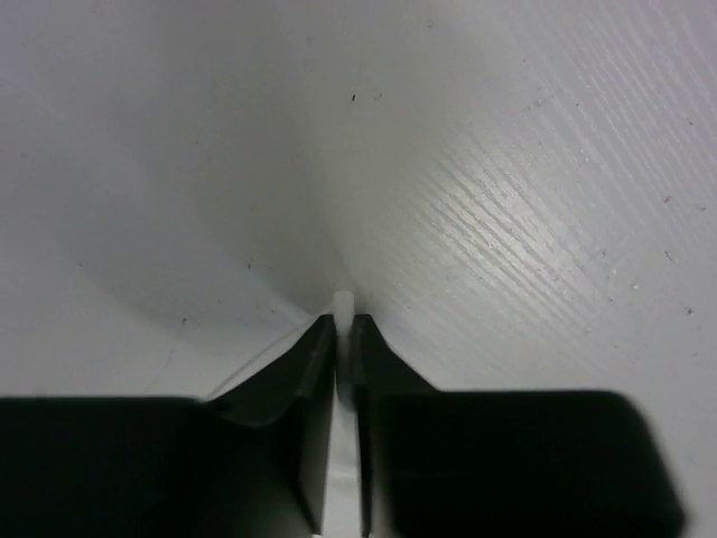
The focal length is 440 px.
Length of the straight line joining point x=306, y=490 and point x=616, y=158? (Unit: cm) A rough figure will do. Approx. 12 centimeters
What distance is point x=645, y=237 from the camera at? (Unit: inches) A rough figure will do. Approx. 5 inches
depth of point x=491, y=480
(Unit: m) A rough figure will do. Approx. 0.03 meters
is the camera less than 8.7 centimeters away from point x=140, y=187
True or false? False
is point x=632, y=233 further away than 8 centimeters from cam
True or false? True
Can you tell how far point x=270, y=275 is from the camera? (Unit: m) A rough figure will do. Approx. 0.14 meters
